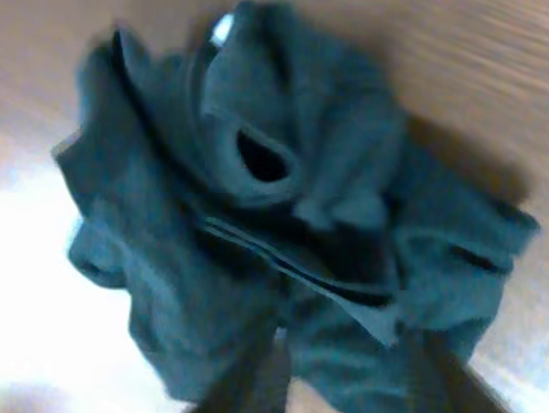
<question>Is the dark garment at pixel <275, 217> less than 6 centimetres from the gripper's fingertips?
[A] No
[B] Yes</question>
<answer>A</answer>
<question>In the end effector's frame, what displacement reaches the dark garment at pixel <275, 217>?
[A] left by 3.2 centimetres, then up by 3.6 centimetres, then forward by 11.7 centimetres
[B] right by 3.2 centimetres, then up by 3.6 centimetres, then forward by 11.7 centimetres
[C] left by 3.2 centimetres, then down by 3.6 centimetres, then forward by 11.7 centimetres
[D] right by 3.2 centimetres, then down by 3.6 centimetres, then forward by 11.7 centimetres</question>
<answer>C</answer>
